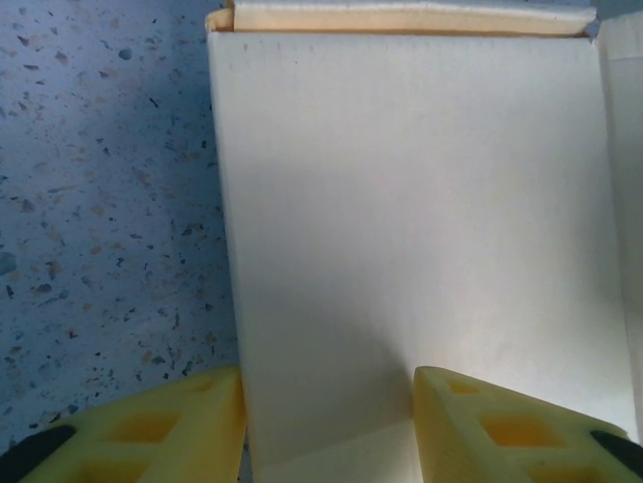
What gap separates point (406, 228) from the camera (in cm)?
9.4

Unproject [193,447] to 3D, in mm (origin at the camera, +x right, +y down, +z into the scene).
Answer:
(-19, 31, 60)

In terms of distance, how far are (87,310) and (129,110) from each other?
0.055 meters

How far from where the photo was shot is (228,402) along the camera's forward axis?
0.077m

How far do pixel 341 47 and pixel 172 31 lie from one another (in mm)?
59

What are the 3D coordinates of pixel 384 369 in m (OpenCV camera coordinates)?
(0.014, 0.029, 0.090)

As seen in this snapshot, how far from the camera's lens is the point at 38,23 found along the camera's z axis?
0.335 ft

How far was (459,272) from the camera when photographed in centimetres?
9.9

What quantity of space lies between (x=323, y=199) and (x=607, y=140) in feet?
0.285

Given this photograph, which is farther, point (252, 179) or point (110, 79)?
point (110, 79)

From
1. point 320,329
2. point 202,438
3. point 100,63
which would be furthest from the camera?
point 100,63

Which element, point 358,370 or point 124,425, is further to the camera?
point 358,370

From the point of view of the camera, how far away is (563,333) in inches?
4.23

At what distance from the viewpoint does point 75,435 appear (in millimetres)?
62

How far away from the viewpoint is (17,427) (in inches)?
3.70

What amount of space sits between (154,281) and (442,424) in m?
0.081

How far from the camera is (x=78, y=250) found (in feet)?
0.336

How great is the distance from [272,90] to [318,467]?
0.262 feet

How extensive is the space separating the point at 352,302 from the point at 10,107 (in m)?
0.095

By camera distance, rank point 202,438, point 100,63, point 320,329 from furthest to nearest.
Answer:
point 100,63
point 320,329
point 202,438

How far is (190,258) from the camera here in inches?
4.55

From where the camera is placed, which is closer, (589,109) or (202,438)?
(202,438)

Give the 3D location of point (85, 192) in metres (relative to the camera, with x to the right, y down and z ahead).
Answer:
(-0.061, -0.013, 0.104)
